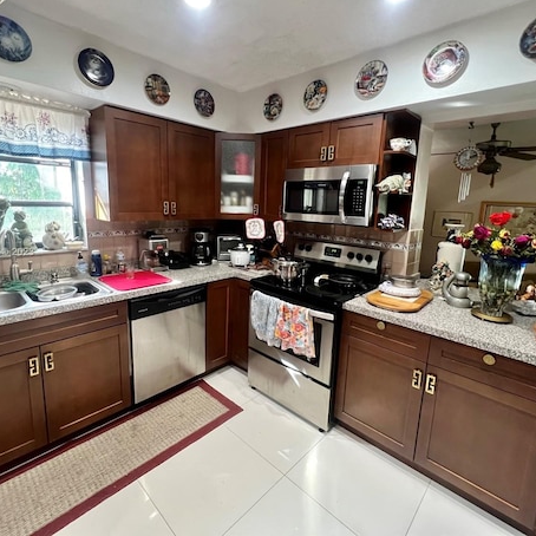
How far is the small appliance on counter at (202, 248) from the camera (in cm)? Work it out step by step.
Edge pixels: (198, 230), (204, 265)
Physical size ~ 33.0 cm
Size in the image = sqrt((204 - 198)**2 + (265 - 230)**2) = 36 px
Focal length ~ 290 px
Distance = focal length * physical size / size in the image = 290 * 33.0 / 36 = 265.8 cm
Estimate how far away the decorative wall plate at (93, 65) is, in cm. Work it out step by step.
Edge pixels: (96, 49), (96, 88)
Physical size ~ 25.0 cm
Size in the image = 88 - 49 = 39 px
Distance = focal length * physical size / size in the image = 290 * 25.0 / 39 = 185.9 cm
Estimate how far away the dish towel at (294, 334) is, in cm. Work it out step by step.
Edge pixels: (296, 305), (296, 355)
Physical size ~ 33.1 cm
Size in the image = 355 - 305 = 50 px
Distance = focal length * physical size / size in the image = 290 * 33.1 / 50 = 192.0 cm
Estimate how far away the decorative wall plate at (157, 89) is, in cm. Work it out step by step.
Edge pixels: (157, 73), (157, 105)
Physical size ~ 23.9 cm
Size in the image = 105 - 73 = 32 px
Distance = focal length * physical size / size in the image = 290 * 23.9 / 32 = 216.6 cm
